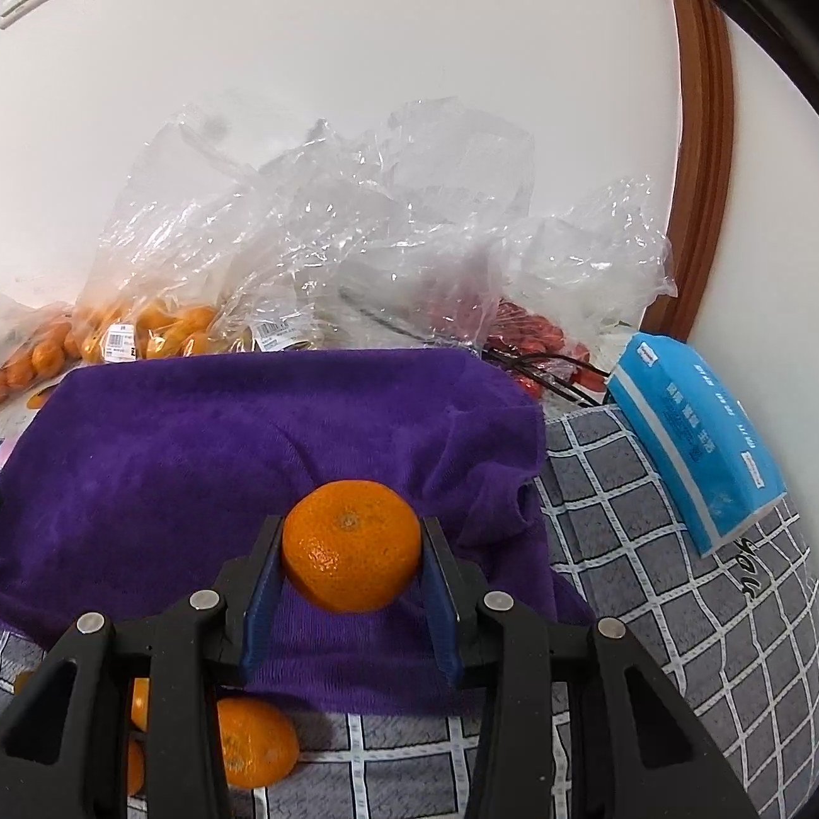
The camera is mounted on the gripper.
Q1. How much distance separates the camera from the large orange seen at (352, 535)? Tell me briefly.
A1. Close to 0.097 m.

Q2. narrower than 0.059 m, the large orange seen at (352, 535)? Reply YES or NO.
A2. YES

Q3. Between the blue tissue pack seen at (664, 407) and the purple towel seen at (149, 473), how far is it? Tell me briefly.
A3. approx 0.347 m

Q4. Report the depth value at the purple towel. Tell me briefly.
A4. It's about 0.231 m away.

